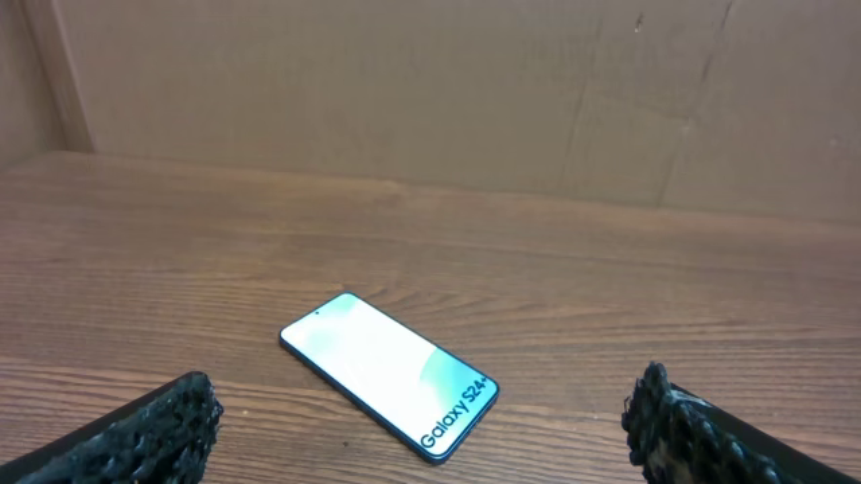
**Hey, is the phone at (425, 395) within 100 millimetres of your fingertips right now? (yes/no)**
no

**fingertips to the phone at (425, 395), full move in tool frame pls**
left: 4 millimetres; down: 147 millimetres; forward: 145 millimetres

